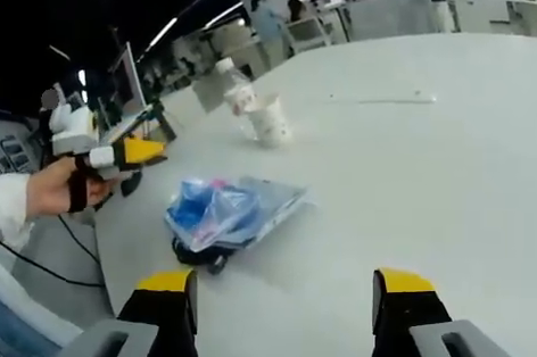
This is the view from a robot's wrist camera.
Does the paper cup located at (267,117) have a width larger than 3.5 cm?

Yes

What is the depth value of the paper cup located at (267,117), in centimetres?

40.7

